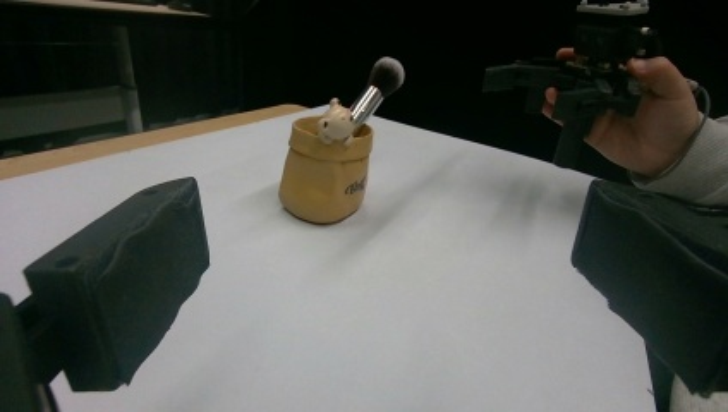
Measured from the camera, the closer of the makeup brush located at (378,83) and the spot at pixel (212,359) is the spot at pixel (212,359).
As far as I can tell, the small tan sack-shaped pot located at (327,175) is 31 centimeters from the camera.
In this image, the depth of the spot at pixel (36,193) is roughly 31 centimeters.
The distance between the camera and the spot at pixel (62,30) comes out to 163 centimeters.
